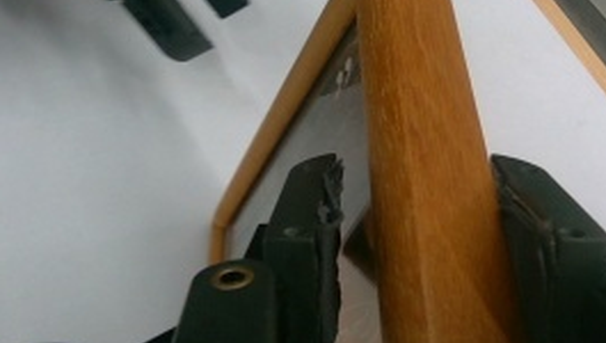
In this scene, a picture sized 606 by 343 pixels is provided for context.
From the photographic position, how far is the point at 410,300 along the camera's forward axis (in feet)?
0.237

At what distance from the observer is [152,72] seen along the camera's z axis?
295 millimetres

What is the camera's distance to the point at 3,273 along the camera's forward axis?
226mm

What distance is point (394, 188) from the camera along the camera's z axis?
0.082m

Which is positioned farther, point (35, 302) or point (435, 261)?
point (35, 302)

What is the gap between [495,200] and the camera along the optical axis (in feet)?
0.280

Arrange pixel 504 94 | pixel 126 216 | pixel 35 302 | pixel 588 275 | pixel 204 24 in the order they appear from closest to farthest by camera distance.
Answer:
pixel 588 275 → pixel 35 302 → pixel 126 216 → pixel 204 24 → pixel 504 94

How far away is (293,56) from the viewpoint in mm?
328

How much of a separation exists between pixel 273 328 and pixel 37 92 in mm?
253

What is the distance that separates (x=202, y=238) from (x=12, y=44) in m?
0.145

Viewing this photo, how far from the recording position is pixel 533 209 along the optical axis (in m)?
0.078

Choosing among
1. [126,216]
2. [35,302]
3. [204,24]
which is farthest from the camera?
[204,24]

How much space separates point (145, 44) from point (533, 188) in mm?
267

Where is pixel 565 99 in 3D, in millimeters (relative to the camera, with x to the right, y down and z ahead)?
(212, -58, 376)

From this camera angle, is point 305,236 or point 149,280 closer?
point 305,236

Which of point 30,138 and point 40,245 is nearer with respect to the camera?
point 40,245

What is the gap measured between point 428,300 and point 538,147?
312mm

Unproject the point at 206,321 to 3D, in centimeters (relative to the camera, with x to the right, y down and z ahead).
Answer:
(-1.2, 1.9, 6.4)

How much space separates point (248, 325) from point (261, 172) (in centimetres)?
14.8

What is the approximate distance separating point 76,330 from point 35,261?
0.036 meters

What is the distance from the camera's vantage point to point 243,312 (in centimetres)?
6.6

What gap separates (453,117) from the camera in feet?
0.303

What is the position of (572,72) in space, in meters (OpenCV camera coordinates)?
(0.231, -0.085, 0.397)
